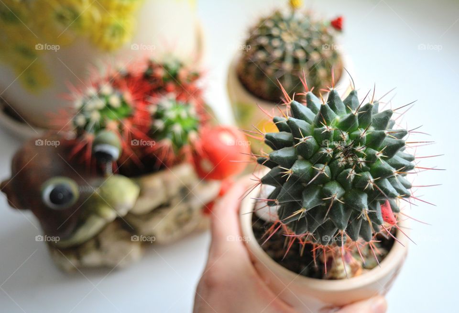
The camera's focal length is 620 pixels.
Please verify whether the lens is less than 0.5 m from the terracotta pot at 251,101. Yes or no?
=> Yes.
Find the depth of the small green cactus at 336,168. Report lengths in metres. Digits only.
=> 0.247
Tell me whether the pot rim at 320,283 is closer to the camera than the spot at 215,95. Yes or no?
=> Yes.
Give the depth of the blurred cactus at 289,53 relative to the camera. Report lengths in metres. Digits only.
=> 0.361
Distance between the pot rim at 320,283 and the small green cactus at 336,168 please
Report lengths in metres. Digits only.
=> 0.061
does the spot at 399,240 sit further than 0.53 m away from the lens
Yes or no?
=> No.
